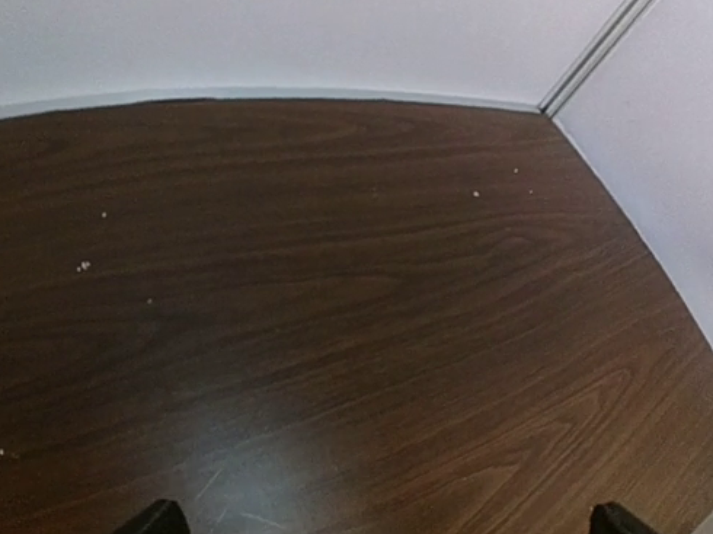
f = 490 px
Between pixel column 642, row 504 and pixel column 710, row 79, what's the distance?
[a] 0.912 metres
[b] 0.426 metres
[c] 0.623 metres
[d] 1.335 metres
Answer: c
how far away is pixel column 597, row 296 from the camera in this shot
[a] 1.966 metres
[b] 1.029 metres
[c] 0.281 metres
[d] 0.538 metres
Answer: d
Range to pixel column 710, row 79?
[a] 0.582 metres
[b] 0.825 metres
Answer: a
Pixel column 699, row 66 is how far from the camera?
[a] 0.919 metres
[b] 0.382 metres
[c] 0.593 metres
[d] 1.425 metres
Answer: c
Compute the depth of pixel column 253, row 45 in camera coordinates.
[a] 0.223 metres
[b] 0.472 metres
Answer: b
